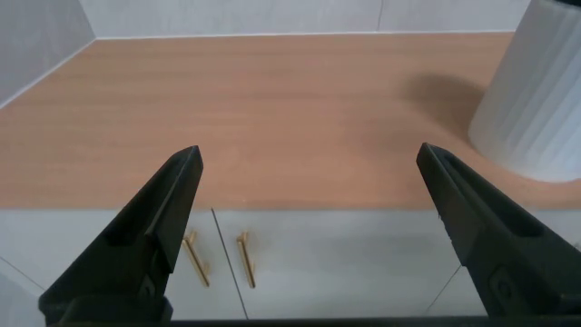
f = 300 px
how much deeper in the frame is point column 495, row 20 than point column 319, row 195
Roughly is fine.

44 cm

distance from point column 210, row 192 to point column 319, row 195? Roughly is fine.

14 cm

Tell me the distance between point column 495, row 20 and point column 97, row 78. Roughly is fine.

103 cm

Please tell me whether point column 136, row 163 or point column 322, row 17 is farther from the camera.

point column 322, row 17

What is the distance between point column 322, row 17 and point column 136, row 163, measured point to point? Roughly is fine.

64 cm

